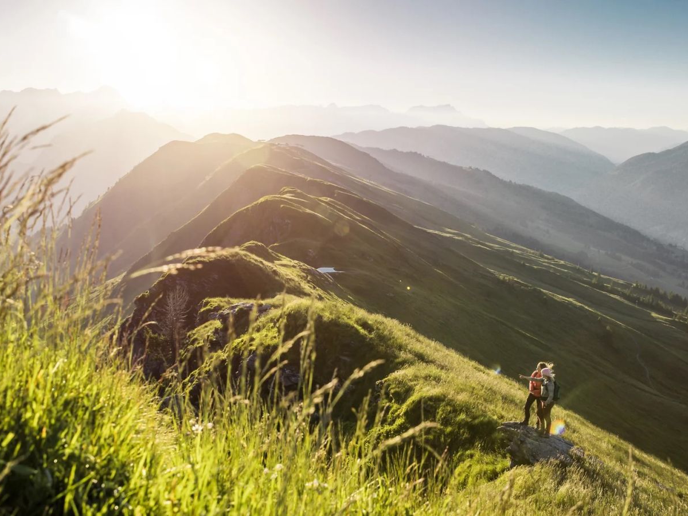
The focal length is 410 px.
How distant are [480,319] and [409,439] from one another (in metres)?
56.0

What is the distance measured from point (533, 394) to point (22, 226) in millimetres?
14624

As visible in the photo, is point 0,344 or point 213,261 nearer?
point 0,344

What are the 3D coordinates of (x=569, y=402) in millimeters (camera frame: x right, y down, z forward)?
(31433, 20173, 58390)

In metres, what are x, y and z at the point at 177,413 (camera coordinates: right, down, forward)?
(-2.17, 2.02, 5.36)

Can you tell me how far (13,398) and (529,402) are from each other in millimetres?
14371

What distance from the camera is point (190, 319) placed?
28.5 m

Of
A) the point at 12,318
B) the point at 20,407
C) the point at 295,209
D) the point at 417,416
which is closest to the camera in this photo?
the point at 20,407

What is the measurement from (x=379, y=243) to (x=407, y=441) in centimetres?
6403

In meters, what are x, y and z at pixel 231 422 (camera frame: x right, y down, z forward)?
(-1.48, 2.17, 5.44)

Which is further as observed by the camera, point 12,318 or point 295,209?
point 295,209

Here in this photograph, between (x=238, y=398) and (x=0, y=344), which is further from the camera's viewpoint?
(x=238, y=398)

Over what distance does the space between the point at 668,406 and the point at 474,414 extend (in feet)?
271

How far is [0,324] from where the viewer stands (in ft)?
11.2

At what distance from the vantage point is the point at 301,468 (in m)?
3.89

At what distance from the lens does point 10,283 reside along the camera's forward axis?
3.54 m

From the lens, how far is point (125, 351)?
579cm

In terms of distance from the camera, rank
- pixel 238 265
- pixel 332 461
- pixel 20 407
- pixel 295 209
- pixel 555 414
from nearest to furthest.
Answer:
pixel 20 407 < pixel 332 461 < pixel 555 414 < pixel 238 265 < pixel 295 209

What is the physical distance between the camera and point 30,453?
2.96 metres

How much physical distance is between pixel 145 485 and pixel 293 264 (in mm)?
42858

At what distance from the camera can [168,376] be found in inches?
200

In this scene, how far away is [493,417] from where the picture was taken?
13.6 metres

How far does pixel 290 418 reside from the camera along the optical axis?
3627mm
